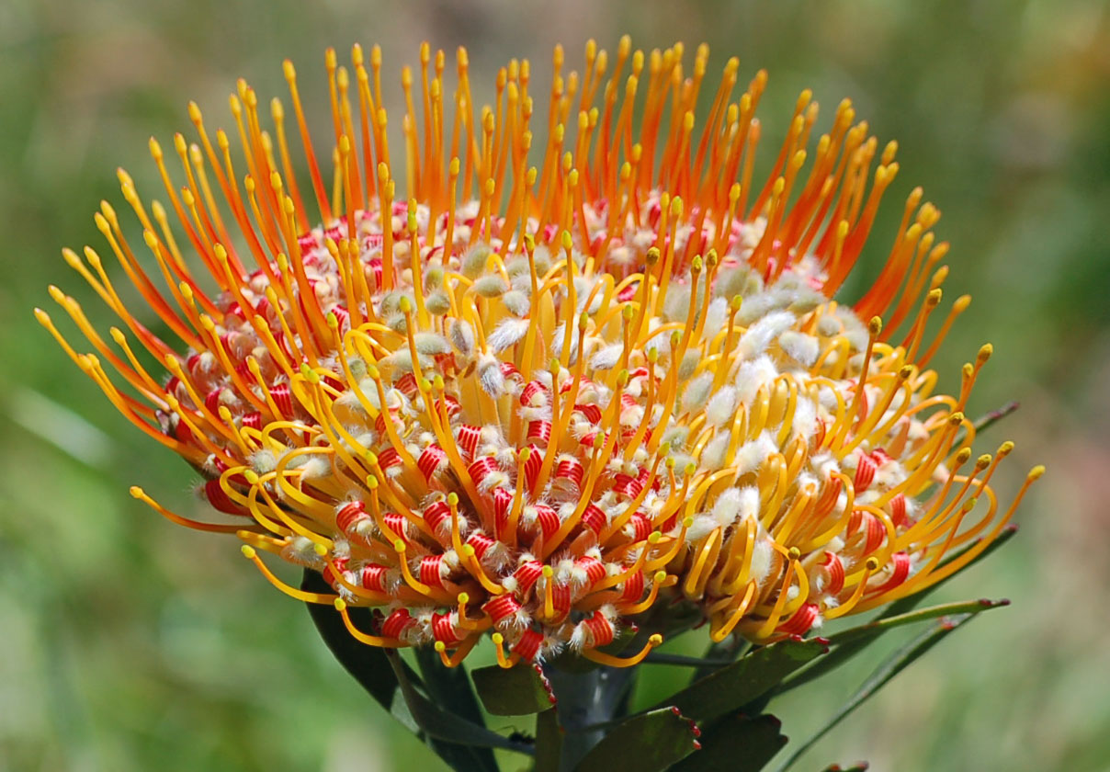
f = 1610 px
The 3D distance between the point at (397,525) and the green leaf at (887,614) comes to 5.6 cm.
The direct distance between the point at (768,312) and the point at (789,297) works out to 0.3 cm.
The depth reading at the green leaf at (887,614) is 17.0 cm.
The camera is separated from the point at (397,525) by 14.8 cm.
